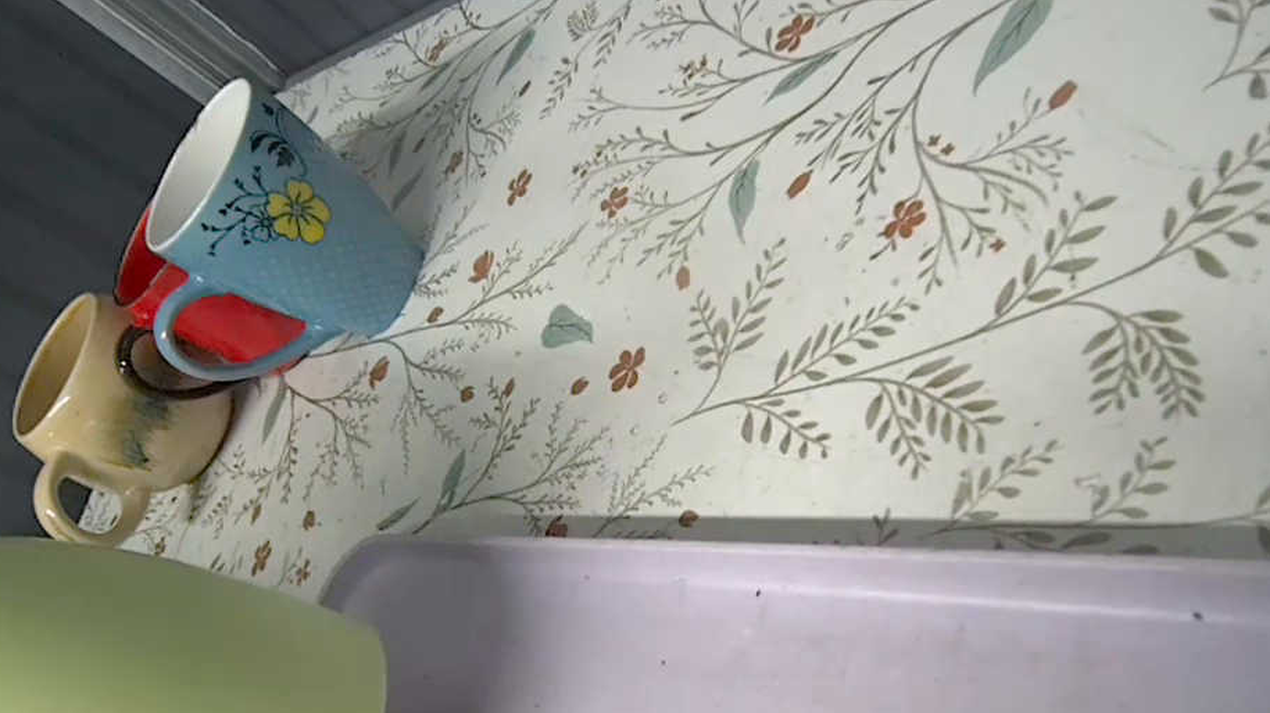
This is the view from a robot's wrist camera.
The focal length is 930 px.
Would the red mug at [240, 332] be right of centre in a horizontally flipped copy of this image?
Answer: yes
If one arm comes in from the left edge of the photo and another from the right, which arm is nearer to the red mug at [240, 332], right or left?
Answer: left
